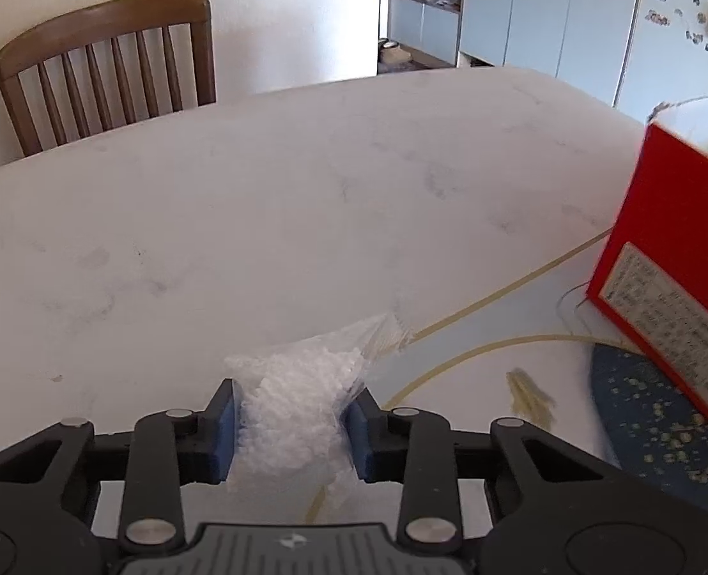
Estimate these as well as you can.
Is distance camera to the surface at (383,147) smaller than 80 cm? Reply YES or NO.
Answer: YES
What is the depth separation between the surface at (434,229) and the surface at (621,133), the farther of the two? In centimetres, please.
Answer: around 14.7 cm
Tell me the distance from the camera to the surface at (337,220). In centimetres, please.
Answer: around 28.5 cm
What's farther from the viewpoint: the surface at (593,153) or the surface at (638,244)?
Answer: the surface at (593,153)
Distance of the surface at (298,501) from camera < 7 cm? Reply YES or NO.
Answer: NO
